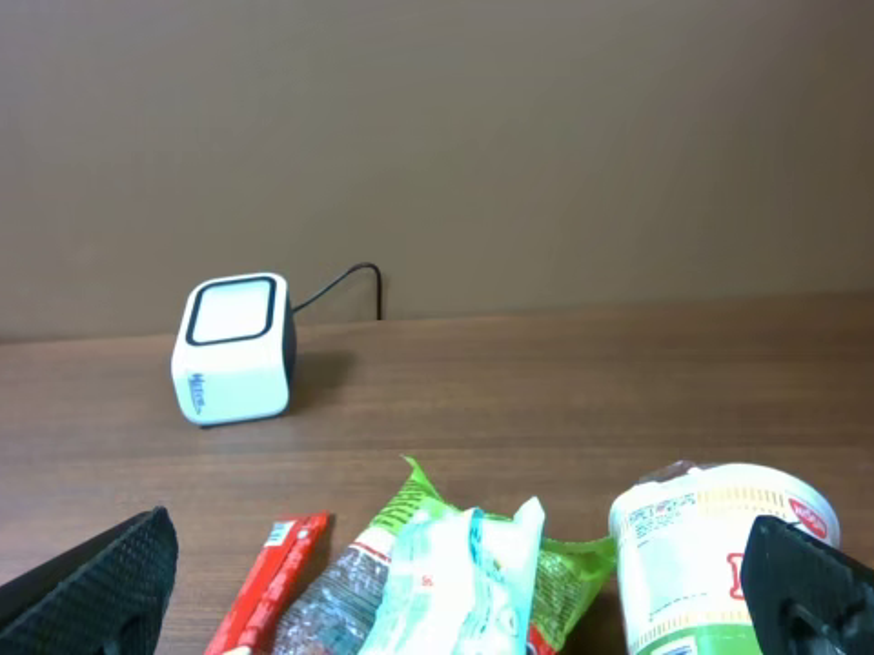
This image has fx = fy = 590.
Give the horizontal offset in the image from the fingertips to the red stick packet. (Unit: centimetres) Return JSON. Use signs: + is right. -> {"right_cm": -9.8}
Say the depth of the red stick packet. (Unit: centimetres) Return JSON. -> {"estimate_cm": 28.5}
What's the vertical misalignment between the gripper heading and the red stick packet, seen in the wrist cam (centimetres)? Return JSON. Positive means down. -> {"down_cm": 17.0}
